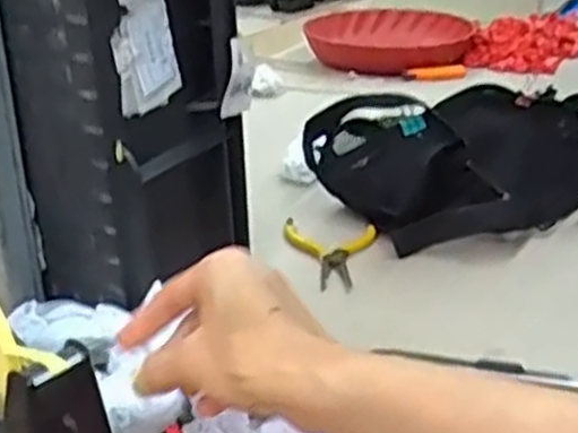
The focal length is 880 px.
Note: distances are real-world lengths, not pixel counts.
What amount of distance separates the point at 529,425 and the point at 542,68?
3.469 feet

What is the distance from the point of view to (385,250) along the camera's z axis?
74.2cm

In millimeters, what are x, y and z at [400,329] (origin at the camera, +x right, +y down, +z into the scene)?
(82, 83, 650)

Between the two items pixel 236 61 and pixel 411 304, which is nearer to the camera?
pixel 236 61

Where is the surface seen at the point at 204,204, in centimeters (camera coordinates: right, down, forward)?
(-6.4, -0.9, 66.3)

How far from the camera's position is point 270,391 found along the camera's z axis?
354 mm

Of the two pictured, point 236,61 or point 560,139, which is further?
point 560,139

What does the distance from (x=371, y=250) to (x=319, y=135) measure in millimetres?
148

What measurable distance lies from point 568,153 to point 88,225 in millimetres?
471

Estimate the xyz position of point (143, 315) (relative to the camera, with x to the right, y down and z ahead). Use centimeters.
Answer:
(-7.4, 5.1, 44.5)

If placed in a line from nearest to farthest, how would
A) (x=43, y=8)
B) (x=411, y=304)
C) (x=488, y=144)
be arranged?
(x=43, y=8)
(x=411, y=304)
(x=488, y=144)

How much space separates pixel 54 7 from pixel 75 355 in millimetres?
226

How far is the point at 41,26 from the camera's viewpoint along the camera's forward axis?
54.8cm

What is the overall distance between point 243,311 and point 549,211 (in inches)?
18.90

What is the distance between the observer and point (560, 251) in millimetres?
769

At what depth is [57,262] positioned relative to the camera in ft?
2.08

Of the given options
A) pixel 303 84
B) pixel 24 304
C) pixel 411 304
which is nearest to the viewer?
pixel 24 304

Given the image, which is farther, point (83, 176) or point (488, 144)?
point (488, 144)

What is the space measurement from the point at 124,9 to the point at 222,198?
17.1 cm

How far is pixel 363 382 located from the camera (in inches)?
13.18

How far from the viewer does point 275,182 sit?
887mm

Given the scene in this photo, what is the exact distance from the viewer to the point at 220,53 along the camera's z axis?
61.3cm

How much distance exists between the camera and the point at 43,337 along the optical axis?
1.875 ft
